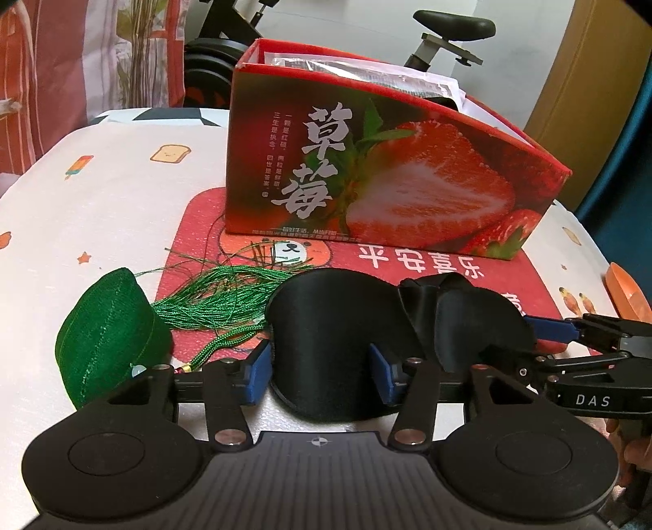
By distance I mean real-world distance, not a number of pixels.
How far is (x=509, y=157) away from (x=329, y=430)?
0.227 m

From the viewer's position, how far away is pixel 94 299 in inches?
4.15

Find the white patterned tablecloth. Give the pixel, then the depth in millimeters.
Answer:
(102, 195), 220 millimeters

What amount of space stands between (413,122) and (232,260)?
0.152 m

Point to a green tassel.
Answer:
(220, 297)

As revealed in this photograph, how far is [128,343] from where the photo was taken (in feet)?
0.353

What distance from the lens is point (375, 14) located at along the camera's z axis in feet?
2.501

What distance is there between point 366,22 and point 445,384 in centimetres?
115.9

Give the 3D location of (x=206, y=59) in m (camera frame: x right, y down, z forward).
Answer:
(-0.313, -0.585, 0.635)

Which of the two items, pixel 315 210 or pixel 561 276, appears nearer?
pixel 315 210

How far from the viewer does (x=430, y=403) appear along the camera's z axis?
71mm

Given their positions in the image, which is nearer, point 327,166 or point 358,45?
point 327,166

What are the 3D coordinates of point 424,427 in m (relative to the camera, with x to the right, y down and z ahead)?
(0.024, 0.036, 0.061)

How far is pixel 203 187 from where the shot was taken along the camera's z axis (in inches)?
10.08

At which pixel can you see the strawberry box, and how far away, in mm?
(387,179), 202 mm

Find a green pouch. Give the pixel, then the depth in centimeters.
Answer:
(109, 338), 10.2 centimeters

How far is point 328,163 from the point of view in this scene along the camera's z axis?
0.188 meters

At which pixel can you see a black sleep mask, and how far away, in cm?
(334,326), 14.3 cm

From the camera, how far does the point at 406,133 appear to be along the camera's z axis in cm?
17.5

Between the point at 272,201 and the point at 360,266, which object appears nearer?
the point at 272,201

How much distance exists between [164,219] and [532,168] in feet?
1.010

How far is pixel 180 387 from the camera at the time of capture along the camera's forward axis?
84mm
